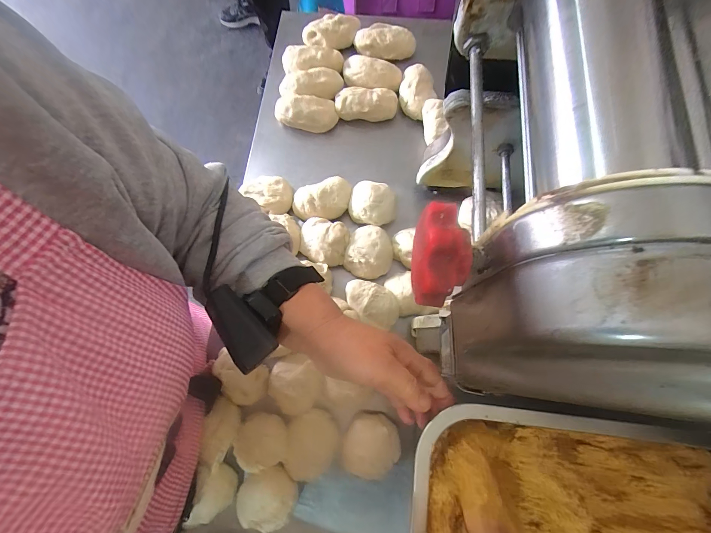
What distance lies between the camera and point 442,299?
136 mm

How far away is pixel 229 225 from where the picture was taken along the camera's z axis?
28.8 cm

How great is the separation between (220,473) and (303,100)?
1.732 feet

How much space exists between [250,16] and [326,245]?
1616 mm

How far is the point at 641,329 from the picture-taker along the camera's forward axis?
0.287 feet

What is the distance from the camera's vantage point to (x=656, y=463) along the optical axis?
29.8cm

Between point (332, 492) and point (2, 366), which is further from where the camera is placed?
point (332, 492)

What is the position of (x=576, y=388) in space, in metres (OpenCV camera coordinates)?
(0.095, 0.052, 0.135)

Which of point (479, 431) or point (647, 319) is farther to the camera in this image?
point (479, 431)

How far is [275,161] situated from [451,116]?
290 millimetres

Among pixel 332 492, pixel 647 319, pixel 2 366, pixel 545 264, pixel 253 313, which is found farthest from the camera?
pixel 332 492

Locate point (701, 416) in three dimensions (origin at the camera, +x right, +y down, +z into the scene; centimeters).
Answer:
(12.0, 5.2, 10.9)

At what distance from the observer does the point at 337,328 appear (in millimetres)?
261

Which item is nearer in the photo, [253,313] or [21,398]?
[21,398]

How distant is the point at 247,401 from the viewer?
0.39 metres

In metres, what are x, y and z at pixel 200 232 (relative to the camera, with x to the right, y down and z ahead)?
(-0.138, -0.030, 0.280)

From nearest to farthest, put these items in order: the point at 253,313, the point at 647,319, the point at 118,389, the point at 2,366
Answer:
the point at 647,319 → the point at 2,366 → the point at 118,389 → the point at 253,313

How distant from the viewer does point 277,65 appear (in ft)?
1.76

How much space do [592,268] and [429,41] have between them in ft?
1.90

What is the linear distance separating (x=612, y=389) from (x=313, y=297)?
0.21 m

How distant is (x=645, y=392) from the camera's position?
0.385ft

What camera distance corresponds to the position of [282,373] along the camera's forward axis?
39.0 cm

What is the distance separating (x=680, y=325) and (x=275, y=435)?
0.38 m
